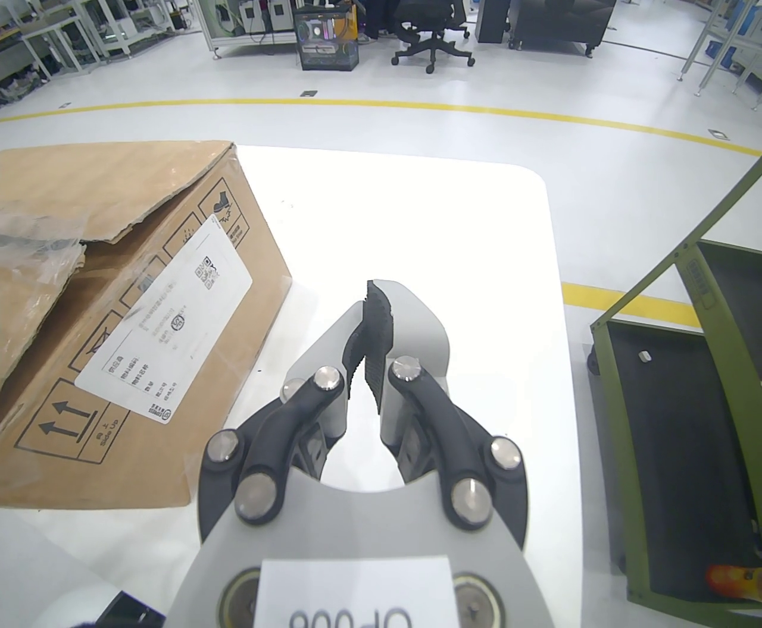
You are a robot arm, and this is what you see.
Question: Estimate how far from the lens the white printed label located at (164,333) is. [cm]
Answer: Roughly 17.6 cm

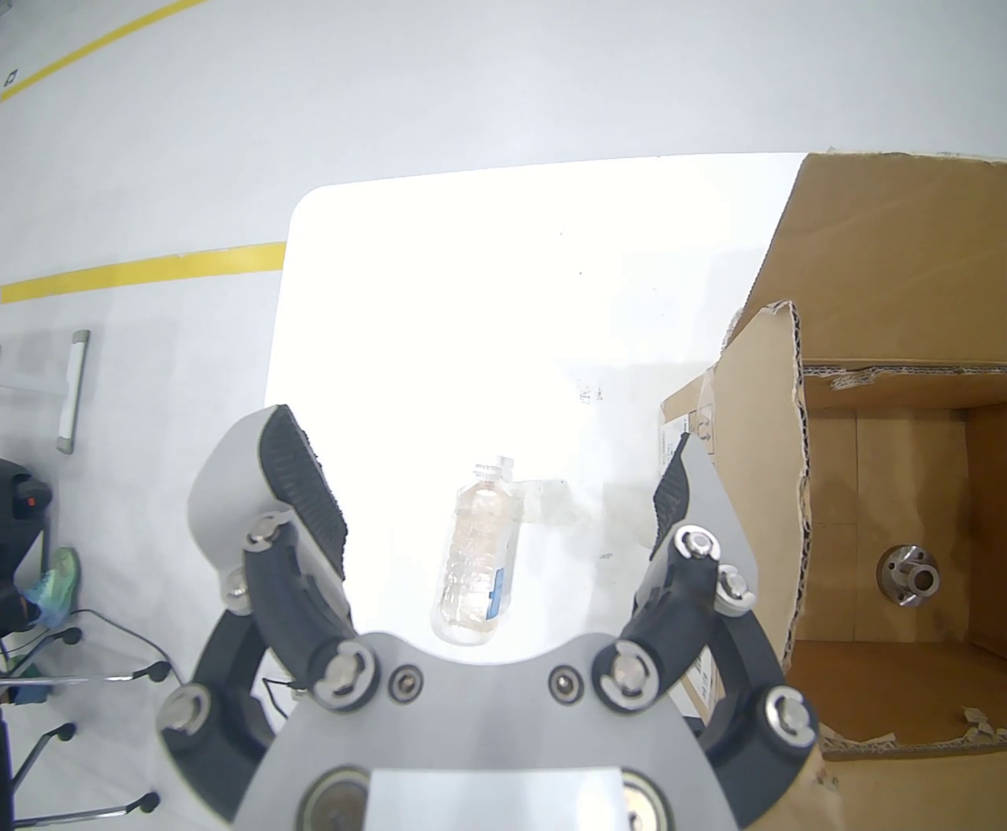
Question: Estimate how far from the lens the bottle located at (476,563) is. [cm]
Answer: Roughly 40.7 cm

